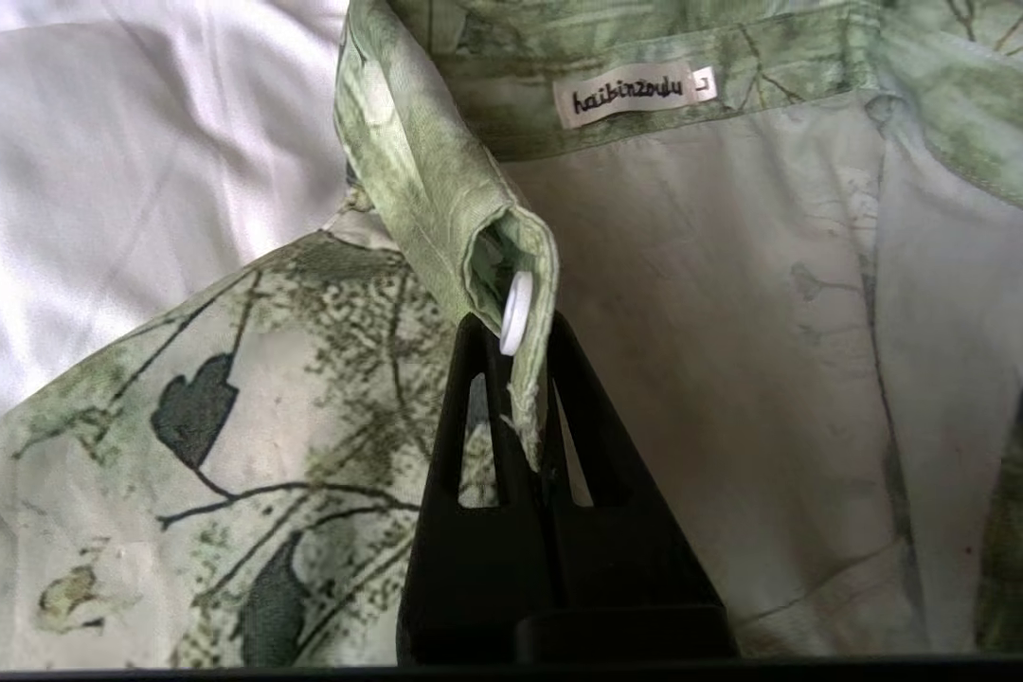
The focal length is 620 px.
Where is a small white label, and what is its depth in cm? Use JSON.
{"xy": [635, 92], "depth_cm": 19.8}
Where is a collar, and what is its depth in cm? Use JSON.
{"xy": [428, 179], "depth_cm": 13.3}
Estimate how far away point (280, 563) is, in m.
0.118
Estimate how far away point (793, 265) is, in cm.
19.1
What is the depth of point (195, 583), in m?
0.117
